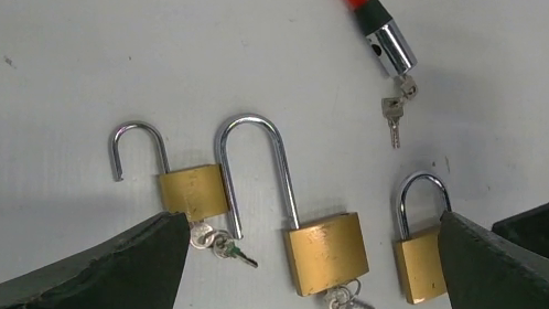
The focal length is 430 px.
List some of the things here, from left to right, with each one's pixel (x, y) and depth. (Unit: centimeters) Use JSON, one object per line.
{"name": "brass padlock", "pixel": [197, 192], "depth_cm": 25.8}
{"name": "small silver key", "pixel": [202, 234], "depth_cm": 26.8}
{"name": "small silver key", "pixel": [223, 245], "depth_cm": 27.5}
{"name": "brass padlock", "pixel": [325, 254], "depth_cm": 29.4}
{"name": "small silver key", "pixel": [393, 107], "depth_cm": 34.4}
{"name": "small silver key", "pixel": [408, 87], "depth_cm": 34.9}
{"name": "brass padlock", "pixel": [417, 256], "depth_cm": 33.5}

